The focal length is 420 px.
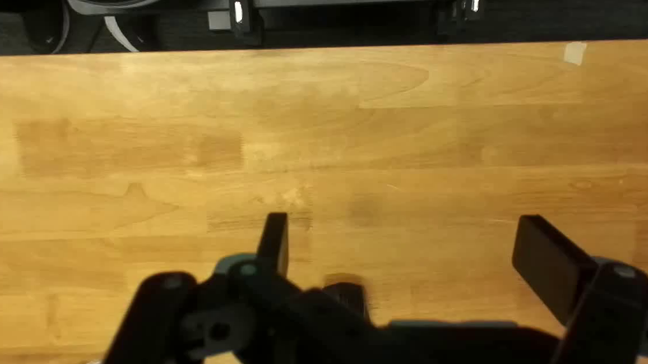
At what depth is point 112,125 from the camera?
0.507 meters

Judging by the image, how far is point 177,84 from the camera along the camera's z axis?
0.497 metres

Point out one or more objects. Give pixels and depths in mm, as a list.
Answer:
- table (439,144): 521 mm

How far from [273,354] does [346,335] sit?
0.025 meters

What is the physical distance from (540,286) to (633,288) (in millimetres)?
37

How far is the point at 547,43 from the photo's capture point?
497mm

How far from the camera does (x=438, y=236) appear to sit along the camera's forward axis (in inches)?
21.61

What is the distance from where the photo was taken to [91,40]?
1346mm

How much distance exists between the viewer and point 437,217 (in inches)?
21.37

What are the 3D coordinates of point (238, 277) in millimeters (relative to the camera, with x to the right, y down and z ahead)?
(-23, 25, 112)

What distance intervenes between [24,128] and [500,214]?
1.954ft

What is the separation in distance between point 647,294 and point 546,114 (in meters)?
0.462

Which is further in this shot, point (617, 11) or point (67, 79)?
point (617, 11)

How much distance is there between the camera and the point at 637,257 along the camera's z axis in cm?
56.3

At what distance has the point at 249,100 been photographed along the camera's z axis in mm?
503

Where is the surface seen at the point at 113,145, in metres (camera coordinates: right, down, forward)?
(-0.256, -0.045, 0.512)

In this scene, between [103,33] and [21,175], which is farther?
[103,33]

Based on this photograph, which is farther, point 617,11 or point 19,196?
point 617,11
